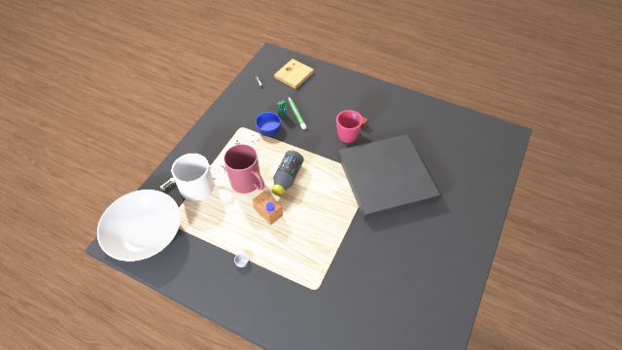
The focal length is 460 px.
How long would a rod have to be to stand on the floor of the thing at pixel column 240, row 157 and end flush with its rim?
~92 millimetres.

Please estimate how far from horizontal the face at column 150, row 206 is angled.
~37 degrees.

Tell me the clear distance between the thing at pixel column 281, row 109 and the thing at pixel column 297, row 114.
~21 millimetres.

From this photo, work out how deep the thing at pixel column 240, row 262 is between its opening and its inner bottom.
~10 millimetres.

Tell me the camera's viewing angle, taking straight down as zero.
~36 degrees.

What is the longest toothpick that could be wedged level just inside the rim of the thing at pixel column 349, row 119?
~61 millimetres.

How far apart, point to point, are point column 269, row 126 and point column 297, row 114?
~89 millimetres.

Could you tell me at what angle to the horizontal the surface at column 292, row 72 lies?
~4 degrees.

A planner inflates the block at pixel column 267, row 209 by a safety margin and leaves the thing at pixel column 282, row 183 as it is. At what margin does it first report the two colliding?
~17 millimetres.

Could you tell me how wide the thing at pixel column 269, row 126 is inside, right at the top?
~66 millimetres.

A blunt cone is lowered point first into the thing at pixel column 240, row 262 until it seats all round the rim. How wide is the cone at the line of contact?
~29 millimetres.

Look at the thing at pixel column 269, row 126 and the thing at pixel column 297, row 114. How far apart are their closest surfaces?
~52 millimetres.

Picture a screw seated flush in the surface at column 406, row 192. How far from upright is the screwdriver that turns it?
~0 degrees.

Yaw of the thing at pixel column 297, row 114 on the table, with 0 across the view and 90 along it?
~68 degrees.

